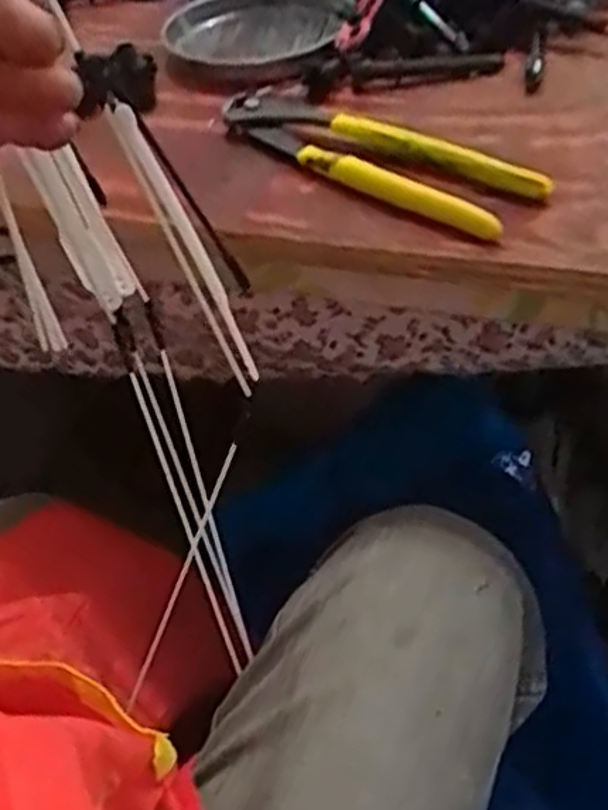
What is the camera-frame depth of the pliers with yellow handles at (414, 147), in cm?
50.3
